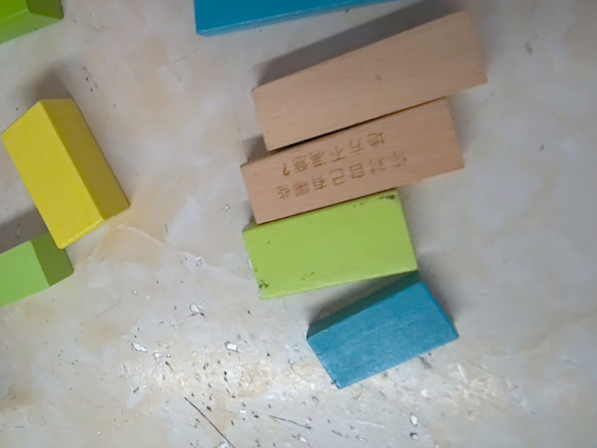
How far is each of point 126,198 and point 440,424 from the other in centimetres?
16.4

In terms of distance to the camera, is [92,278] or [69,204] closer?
[69,204]

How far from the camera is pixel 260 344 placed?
0.798 feet

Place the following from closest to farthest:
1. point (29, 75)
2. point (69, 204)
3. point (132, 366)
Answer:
1. point (69, 204)
2. point (29, 75)
3. point (132, 366)

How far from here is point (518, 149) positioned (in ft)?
0.71

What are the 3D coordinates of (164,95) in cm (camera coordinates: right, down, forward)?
(-6.1, -5.6, 22.3)

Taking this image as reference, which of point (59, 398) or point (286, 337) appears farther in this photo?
point (59, 398)

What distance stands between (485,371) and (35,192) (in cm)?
20.2

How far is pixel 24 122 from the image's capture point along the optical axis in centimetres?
20.2

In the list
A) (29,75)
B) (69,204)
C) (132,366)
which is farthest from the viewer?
(132,366)

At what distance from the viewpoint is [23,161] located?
20.6 cm

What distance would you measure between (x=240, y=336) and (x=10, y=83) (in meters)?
0.17

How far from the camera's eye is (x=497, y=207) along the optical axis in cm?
22.1

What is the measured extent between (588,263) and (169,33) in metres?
0.18

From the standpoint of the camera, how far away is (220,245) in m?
0.23

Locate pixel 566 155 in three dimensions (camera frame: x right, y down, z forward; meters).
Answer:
(0.086, -0.022, 0.215)

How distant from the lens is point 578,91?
21.1cm

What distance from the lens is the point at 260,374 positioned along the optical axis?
0.25 m

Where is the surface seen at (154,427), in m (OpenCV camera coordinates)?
(-0.077, 0.103, 0.260)

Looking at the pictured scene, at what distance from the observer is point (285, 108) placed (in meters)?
0.21

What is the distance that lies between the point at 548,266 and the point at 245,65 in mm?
133

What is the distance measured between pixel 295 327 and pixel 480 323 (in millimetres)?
70

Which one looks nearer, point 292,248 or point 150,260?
point 292,248
